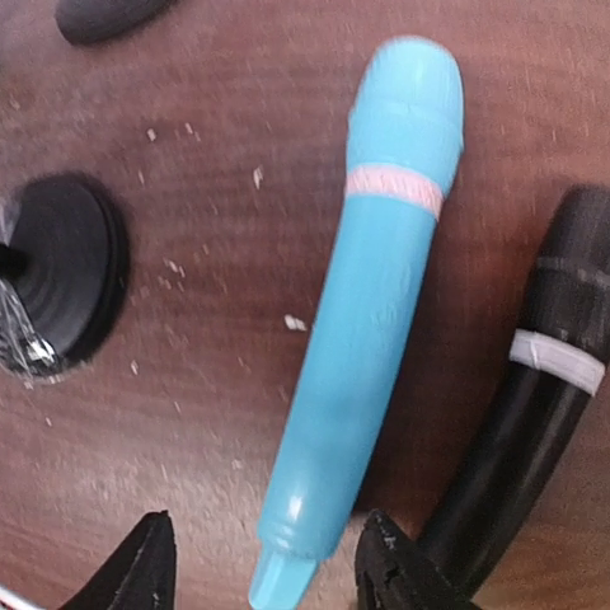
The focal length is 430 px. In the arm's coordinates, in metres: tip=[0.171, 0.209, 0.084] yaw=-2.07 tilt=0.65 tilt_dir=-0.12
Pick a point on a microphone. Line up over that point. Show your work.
Microphone: at (406, 139)
Going straight down, the gripper lands at: (303, 486)
Offset right in the picture ≈ 0.042 m
Offset up in the picture ≈ 0.117 m
Picture right, in the arm's axes = (cos(yaw), sin(yaw)) = (cos(-2.07), sin(-2.07)) = (-0.479, -0.878)
Picture up, in the arm's axes = (-sin(yaw), cos(yaw)) = (0.878, -0.479)
Move = offset right · picture right + offset up · picture up = 0.042 · (-0.479, -0.878) + 0.117 · (0.878, -0.479) = (0.083, -0.093) m
Goal = tip + move = (0.171, 0.209) + (0.083, -0.093) = (0.254, 0.116) m
Distance to move = √(0.083² + (-0.093)²) = 0.125 m
Lined up to begin with (within 0.02 m)? 0.125 ≥ 0.02, so no
